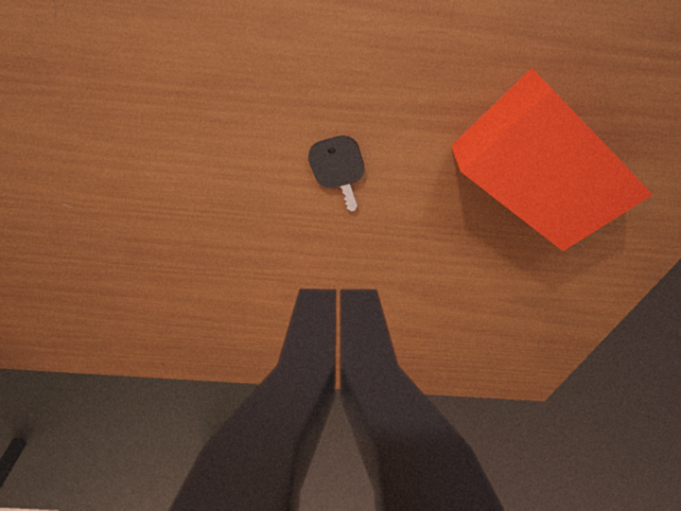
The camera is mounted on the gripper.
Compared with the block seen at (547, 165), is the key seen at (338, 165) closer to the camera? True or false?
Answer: false
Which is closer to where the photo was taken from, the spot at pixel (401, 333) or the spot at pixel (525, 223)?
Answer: Of the spot at pixel (401, 333) and the spot at pixel (525, 223), the lower depth value goes to the spot at pixel (525, 223).
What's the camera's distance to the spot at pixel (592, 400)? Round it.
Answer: The camera is separated from the spot at pixel (592, 400) by 198 centimetres.
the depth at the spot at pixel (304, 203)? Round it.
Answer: The spot at pixel (304, 203) has a depth from the camera of 23 centimetres.
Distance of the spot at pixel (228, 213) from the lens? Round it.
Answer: The distance from the camera to the spot at pixel (228, 213) comes out to 23 centimetres.
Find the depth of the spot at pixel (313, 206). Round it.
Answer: The camera depth at the spot at pixel (313, 206) is 23 centimetres.
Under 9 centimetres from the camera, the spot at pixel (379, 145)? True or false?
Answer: false
